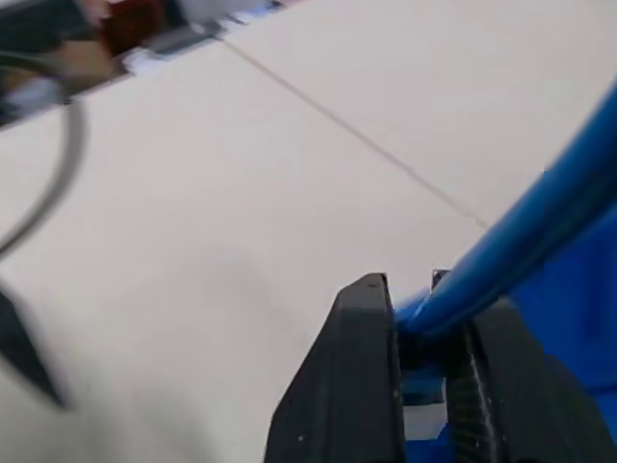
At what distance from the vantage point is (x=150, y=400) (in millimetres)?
292

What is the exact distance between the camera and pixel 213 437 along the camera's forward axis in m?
0.266

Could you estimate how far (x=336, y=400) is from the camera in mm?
63

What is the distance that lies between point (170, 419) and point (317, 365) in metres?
0.233

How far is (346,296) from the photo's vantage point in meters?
0.083

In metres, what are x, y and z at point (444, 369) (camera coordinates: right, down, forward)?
(0.020, 0.020, 0.081)

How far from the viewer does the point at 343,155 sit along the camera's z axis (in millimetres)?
423

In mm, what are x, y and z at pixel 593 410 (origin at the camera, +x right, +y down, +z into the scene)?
(33, 21, 62)

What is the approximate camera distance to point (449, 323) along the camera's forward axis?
0.073m

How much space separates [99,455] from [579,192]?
10.97 inches

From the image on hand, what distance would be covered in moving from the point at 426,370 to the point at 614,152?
0.152 feet

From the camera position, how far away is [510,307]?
0.077 meters

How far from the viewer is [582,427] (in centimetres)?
6.0

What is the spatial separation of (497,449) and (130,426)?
259 mm

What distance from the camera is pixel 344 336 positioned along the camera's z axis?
7.3cm

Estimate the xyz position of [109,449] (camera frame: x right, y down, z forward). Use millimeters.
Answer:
(-95, 105, 275)
